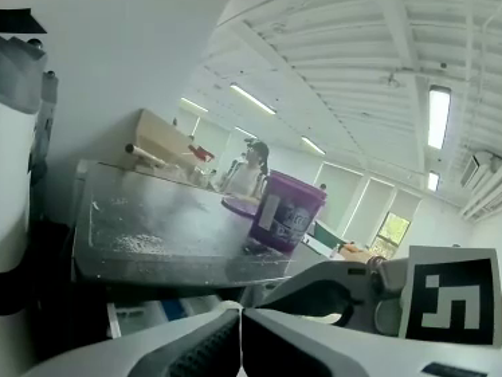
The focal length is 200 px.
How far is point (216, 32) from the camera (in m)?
2.27
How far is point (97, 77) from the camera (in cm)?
101.0
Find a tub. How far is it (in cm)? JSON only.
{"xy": [285, 209], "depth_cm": 45.4}
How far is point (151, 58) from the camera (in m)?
1.15
